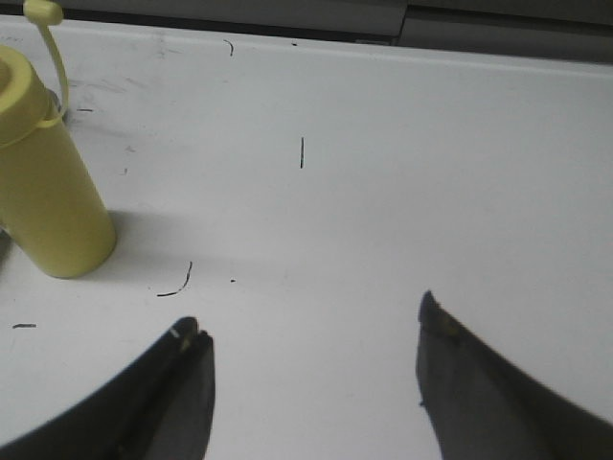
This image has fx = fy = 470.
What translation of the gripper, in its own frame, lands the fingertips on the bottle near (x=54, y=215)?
16.0 centimeters to the left, then 3.1 centimeters down, then 18.0 centimeters forward
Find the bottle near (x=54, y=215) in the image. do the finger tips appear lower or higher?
lower
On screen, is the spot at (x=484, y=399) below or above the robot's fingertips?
below
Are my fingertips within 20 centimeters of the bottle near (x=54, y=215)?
no
